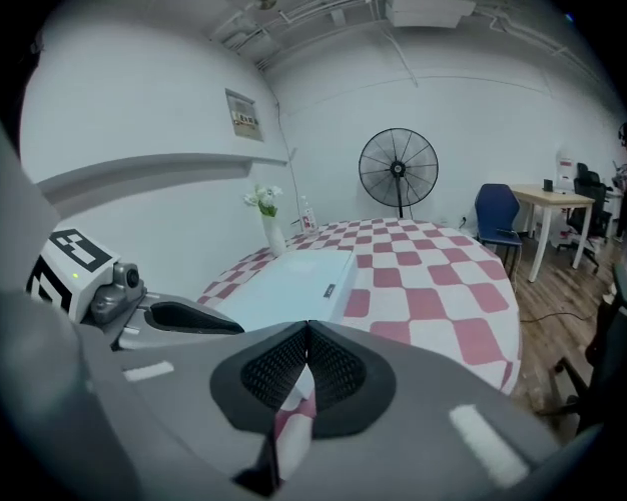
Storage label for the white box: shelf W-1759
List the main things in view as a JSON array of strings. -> ["fan", "table", "checkered tablecloth", "white box", "vase with white flowers", "bottle", "blue chair", "wooden desk", "gripper"]
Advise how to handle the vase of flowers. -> Grip the vase gently and keep it upright
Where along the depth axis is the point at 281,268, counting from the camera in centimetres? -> 37.1
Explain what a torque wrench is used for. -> A torque wrench is used to tighten bolts or nuts to a specific torque.
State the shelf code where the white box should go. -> W-1759
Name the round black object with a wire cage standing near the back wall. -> A standing fan
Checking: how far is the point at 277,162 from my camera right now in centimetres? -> 168.8
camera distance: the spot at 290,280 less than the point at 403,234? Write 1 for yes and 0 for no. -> 1
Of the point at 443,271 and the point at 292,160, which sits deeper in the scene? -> point at 292,160
